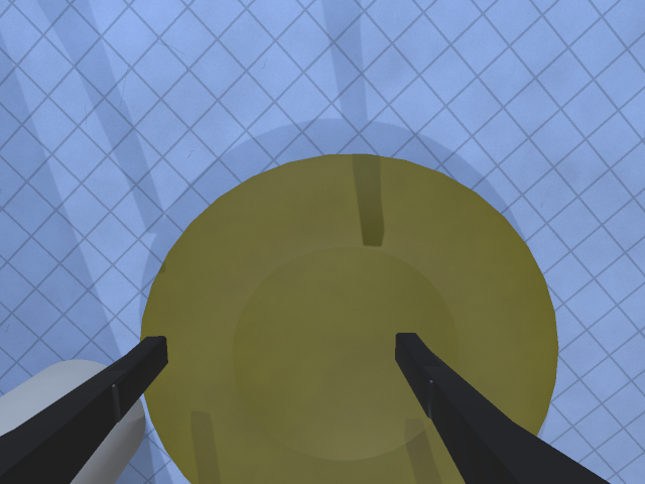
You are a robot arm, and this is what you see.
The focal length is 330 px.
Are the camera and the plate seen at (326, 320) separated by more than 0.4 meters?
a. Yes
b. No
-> b. No
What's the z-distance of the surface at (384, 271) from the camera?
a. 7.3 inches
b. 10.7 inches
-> a. 7.3 inches
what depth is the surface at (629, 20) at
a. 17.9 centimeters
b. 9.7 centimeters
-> a. 17.9 centimeters
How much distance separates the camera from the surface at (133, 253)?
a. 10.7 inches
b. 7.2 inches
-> b. 7.2 inches
